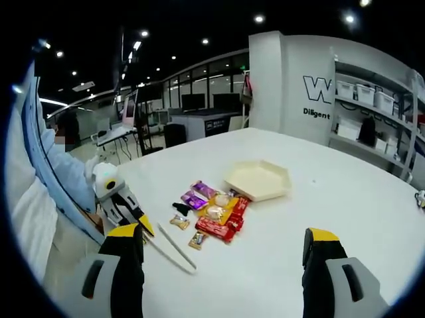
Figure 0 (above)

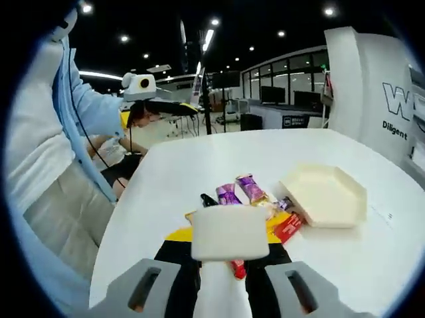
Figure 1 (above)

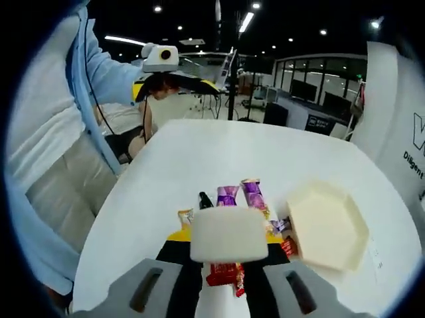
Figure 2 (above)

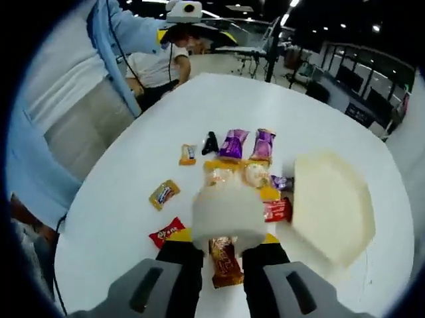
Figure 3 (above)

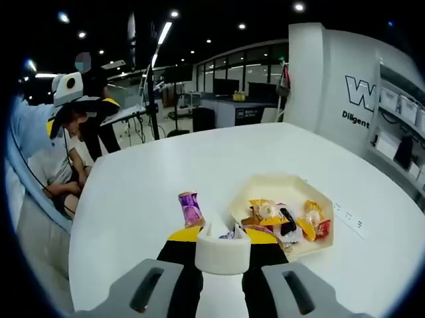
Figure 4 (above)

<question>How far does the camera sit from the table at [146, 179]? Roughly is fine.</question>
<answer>34 centimeters</answer>
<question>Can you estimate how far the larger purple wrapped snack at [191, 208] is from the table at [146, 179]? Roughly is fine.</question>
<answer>18 centimeters</answer>
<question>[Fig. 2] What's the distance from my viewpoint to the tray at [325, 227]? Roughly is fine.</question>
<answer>20 centimeters</answer>
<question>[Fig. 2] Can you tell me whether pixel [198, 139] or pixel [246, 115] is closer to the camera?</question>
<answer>pixel [198, 139]</answer>
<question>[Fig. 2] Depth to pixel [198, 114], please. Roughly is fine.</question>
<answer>326 centimeters</answer>
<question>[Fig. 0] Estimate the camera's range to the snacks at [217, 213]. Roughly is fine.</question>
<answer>30 centimeters</answer>
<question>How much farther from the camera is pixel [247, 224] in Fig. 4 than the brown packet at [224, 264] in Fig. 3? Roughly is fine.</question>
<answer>8 centimeters</answer>
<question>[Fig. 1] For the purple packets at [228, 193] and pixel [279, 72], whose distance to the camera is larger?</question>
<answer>pixel [279, 72]</answer>
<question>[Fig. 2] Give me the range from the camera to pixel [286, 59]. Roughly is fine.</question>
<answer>388 centimeters</answer>
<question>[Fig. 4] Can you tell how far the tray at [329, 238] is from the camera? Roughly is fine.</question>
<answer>16 centimeters</answer>
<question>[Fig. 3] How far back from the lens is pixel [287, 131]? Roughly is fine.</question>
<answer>29 centimeters</answer>
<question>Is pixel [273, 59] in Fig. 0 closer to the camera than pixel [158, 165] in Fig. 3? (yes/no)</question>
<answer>no</answer>
